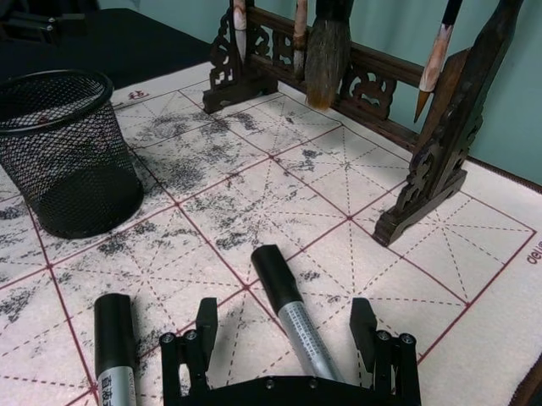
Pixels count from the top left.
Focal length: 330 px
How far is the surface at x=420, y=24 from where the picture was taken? 317 millimeters.
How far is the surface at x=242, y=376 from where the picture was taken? 182 millimeters.
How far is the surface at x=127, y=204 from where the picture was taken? 266 millimeters.
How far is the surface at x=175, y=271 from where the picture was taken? 232 millimeters.
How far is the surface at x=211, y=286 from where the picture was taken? 223 millimeters.
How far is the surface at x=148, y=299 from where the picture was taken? 216 millimeters.
